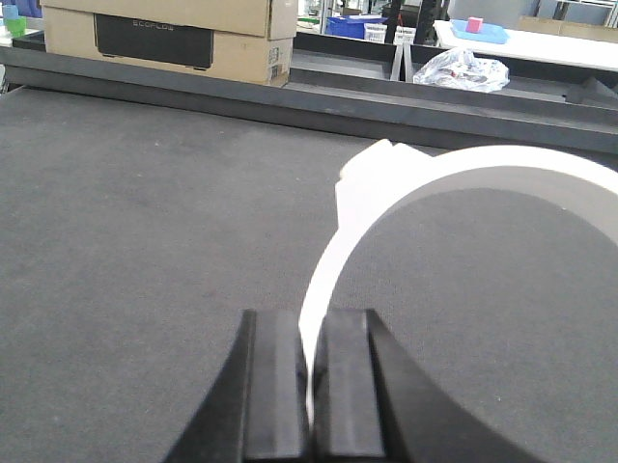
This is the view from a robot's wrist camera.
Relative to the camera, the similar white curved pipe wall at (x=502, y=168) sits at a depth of 5.6 in.
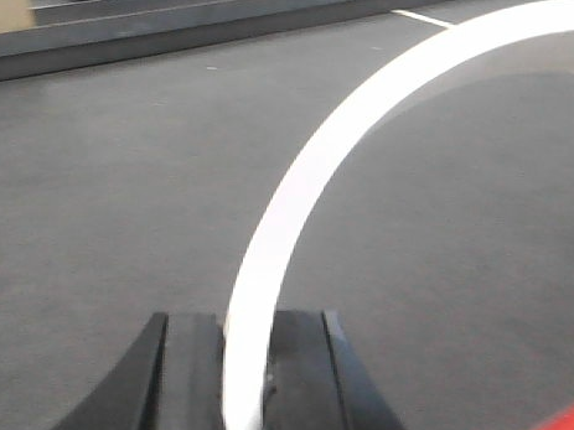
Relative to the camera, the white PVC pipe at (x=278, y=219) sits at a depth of 4.9 in.
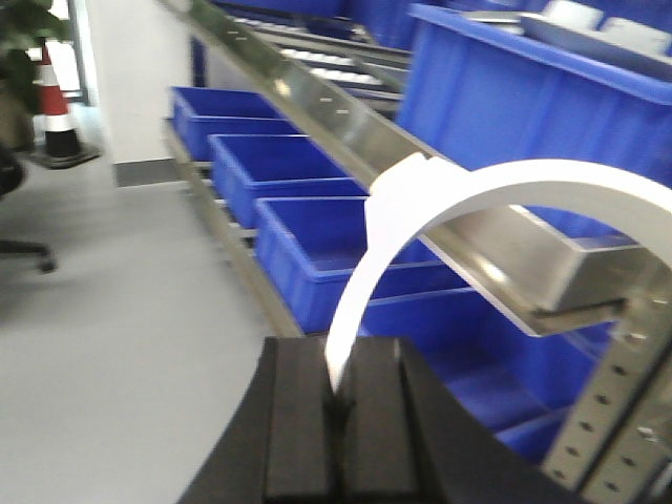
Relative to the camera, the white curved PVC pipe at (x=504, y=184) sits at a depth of 5.1 in.
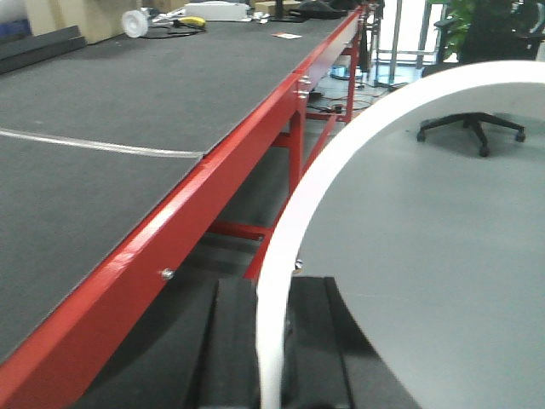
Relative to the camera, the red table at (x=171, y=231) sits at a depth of 24.6 in.
